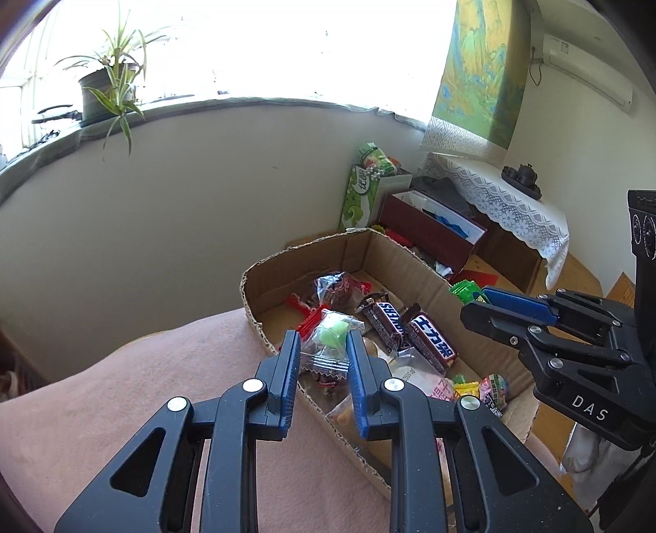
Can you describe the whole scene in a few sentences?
An open cardboard box holding wrapped candies and snack bars sits in front of a black gripper with blue-tipped jaws, and another black robotic part is on the right. Behind it are a curved wall with a bright window, a potted plant on the sill, and a small table with a lace-edged white cloth. A colorful hanging and a wall-mounted air conditioner are at the upper right.
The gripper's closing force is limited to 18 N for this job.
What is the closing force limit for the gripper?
The closing force limit is 18 N.
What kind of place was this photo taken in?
It was taken indoors, in a room with a bright window.
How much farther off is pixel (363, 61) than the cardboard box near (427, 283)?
Roughly 38.6 inches.
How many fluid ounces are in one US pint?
16 US fluid ounces
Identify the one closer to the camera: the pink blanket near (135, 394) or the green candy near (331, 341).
The green candy.
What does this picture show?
It shows a robot gripper reaching toward an open box of wrapped sweets in a room.
